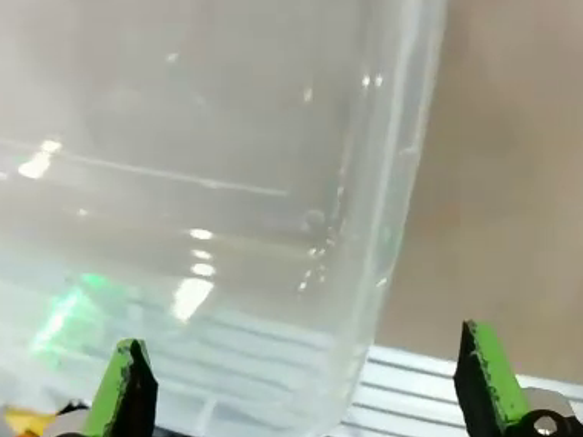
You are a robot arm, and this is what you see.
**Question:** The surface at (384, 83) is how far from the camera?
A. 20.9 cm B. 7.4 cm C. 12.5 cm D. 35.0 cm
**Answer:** A. 20.9 cm

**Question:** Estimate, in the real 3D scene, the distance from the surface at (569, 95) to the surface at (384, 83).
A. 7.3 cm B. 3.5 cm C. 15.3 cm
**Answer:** A. 7.3 cm

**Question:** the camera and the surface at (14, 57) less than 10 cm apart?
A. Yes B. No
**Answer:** B. No

